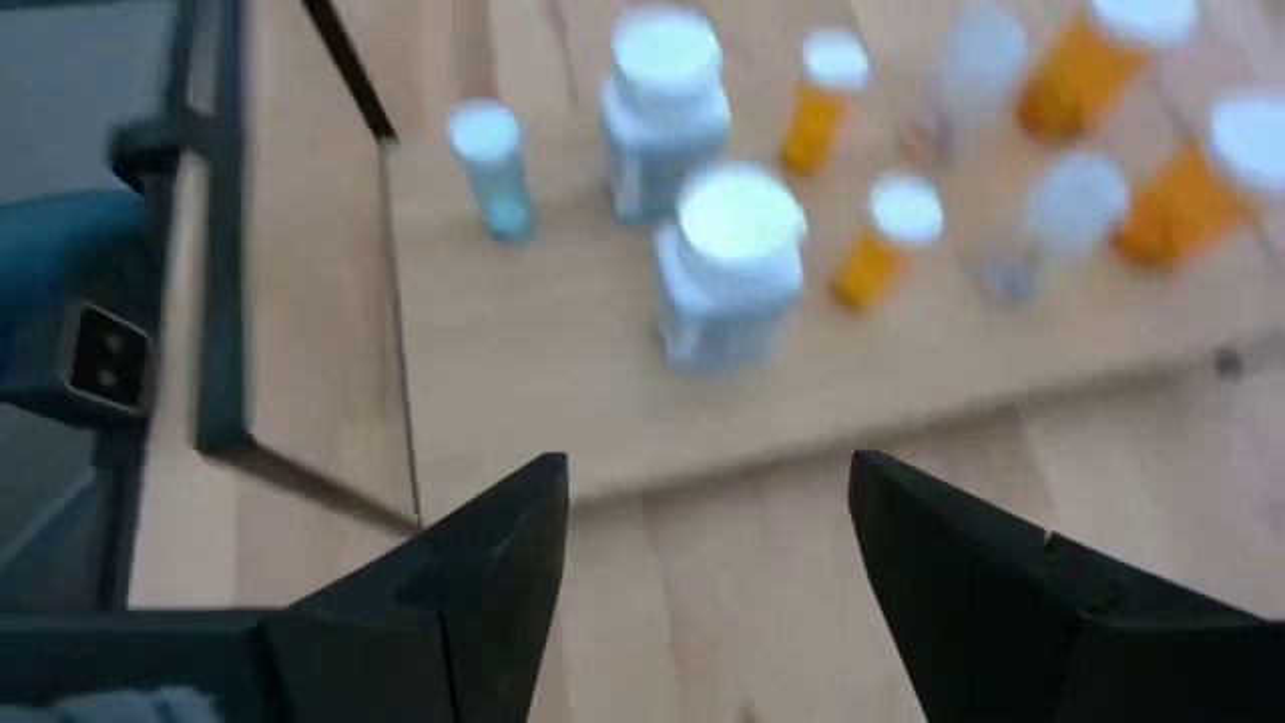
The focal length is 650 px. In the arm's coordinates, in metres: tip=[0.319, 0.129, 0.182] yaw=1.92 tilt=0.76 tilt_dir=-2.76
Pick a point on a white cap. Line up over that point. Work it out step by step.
White cap: pixel (836, 61)
Where the gripper would land: (682, 579)
Offset right in the image ≈ 0.065 m
Offset up in the image ≈ 0.192 m
Image right, in the arm's axes = (cos(yaw), sin(yaw)) = (cos(1.92), sin(1.92)) = (-0.342, 0.940)
Image up, in the arm's axes = (-sin(yaw), cos(yaw)) = (-0.940, -0.342)
Move = offset right × image right + offset up × image up = 0.065 × (-0.342, 0.940) + 0.192 × (-0.940, -0.342) = (-0.203, -0.005) m
New position = tip + move = (0.319, 0.129) + (-0.203, -0.005) = (0.116, 0.124) m
Distance to move = √((-0.203)² + (-0.005)²) = 0.203 m
Lined up before moving (within 0.02 m)? 0.203 ≥ 0.02, so no
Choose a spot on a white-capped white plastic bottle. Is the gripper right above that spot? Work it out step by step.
White-capped white plastic bottle: pixel (667, 113)
Where the gripper would land: (682, 579)
Offset right in the image ≈ -0.005 m
Offset up in the image ≈ 0.156 m
Image right, in the arm's axes = (cos(yaw), sin(yaw)) = (cos(1.92), sin(1.92)) = (-0.342, 0.940)
Image up, in the arm's axes = (-sin(yaw), cos(yaw)) = (-0.940, -0.342)
Move = offset right × image right + offset up × image up = -0.005 × (-0.342, 0.940) + 0.156 × (-0.940, -0.342) = (-0.145, -0.058) m
New position = tip + move = (0.319, 0.129) + (-0.145, -0.058) = (0.174, 0.071) m
Distance to move = √((-0.145)² + (-0.058)²) = 0.156 m
Lined up (within 0.02 m)? 0.156 ≥ 0.02, so no
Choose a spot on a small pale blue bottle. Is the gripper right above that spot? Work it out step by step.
Small pale blue bottle: pixel (484, 131)
Where the gripper would land: (682, 579)
Offset right in the image ≈ -0.075 m
Offset up in the image ≈ 0.154 m
Image right, in the arm's axes = (cos(yaw), sin(yaw)) = (cos(1.92), sin(1.92)) = (-0.342, 0.940)
Image up, in the arm's axes = (-sin(yaw), cos(yaw)) = (-0.940, -0.342)
Move = offset right × image right + offset up × image up = -0.075 × (-0.342, 0.940) + 0.154 × (-0.940, -0.342) = (-0.119, -0.123) m
New position = tip + move = (0.319, 0.129) + (-0.119, -0.123) = (0.200, 0.006) m
Distance to move = √((-0.119)² + (-0.123)²) = 0.171 m
Lined up (within 0.02 m)? 0.171 ≥ 0.02, so no
